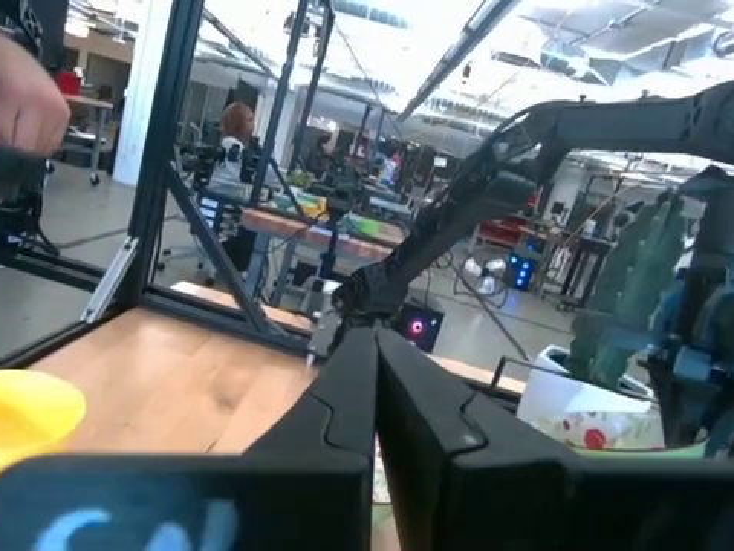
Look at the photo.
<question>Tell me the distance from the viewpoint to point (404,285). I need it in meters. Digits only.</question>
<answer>0.706</answer>
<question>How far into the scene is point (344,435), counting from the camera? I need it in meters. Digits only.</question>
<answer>0.060</answer>
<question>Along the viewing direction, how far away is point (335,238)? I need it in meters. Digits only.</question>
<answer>1.969</answer>
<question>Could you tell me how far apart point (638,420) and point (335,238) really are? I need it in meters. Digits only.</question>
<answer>1.507</answer>
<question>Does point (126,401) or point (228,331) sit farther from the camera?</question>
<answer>point (228,331)</answer>
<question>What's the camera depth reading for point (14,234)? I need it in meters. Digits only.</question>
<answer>0.765</answer>
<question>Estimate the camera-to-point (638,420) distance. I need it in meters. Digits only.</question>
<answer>0.552</answer>
